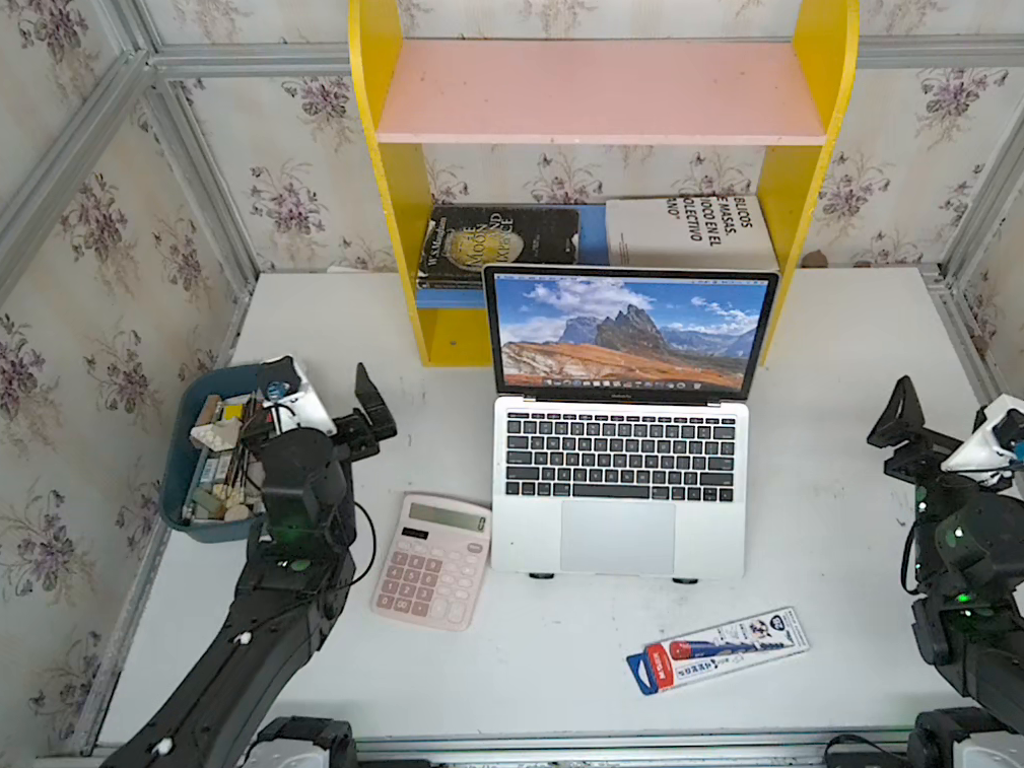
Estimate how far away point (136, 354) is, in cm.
96.9
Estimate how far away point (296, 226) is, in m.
1.200
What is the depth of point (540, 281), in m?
0.762
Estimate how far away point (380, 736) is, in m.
0.789
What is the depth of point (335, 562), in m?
0.627
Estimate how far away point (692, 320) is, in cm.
79.0
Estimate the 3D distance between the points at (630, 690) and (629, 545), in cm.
15.7
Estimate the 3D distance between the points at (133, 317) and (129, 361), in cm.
5.8
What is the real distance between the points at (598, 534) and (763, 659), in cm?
22.9
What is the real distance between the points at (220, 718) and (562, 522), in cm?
46.7
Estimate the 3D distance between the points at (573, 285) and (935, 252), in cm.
80.0
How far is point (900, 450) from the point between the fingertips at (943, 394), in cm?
9.6
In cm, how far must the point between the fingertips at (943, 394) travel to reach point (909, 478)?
10.3
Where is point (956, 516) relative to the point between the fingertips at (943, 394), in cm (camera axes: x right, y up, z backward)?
-6.5, -9.4, 15.4
